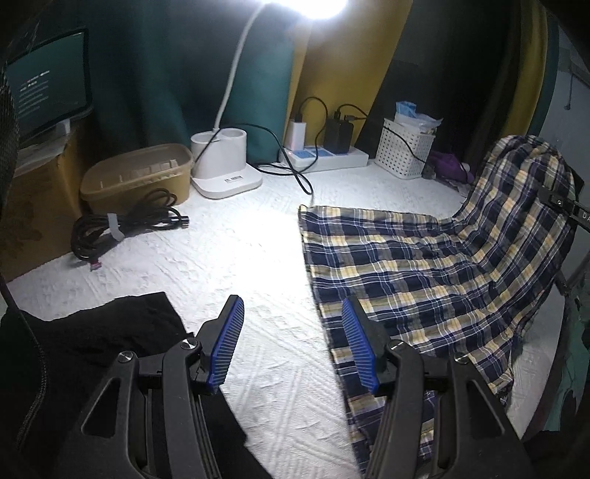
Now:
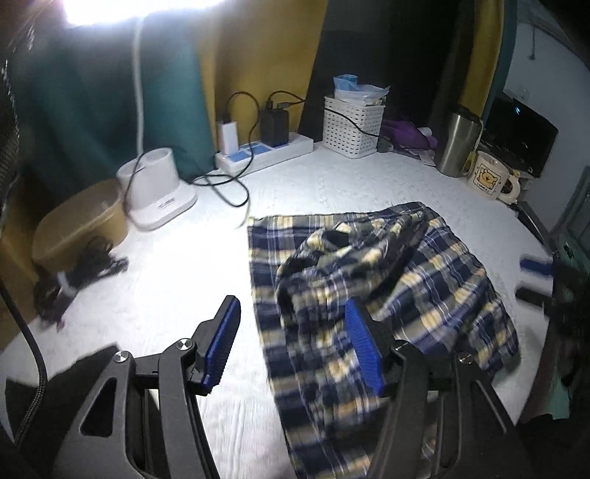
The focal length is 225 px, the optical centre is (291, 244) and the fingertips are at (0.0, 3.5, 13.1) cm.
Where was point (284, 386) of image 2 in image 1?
[346, 355]
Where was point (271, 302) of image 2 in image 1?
[328, 279]
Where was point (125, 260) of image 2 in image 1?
[187, 219]
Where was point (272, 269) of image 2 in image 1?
[326, 251]
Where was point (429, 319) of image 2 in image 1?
[453, 323]
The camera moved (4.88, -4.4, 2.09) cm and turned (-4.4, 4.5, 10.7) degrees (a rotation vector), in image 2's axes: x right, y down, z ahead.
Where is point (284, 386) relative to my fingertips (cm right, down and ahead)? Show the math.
In image 1: (346, 355)
Lens distortion: too large to triangulate
Depth by eye: about 14.8 cm
Right of the camera: about -0.6 cm
Down from the camera: about 10.9 cm
Offset = (right, down, depth) - fingertips = (-0.6, 10.9, 14.8) - (0.0, 3.5, 13.1) = (-0.6, 7.4, 1.7) cm
If I closed now, would that point be between the fingertips? no
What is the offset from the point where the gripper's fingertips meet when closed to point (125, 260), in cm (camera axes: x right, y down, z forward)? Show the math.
In image 1: (187, 219)
Lens distortion: too large to triangulate
Depth by eye: about 22.2 cm
Right of the camera: about -20.3 cm
Down from the camera: about 2.0 cm
Offset = (right, down, depth) - fingertips = (-20.3, 2.0, 22.2) - (0.0, 3.5, 13.1) = (-20.3, -1.5, 9.1) cm
If I closed now, would that point be between the fingertips? no
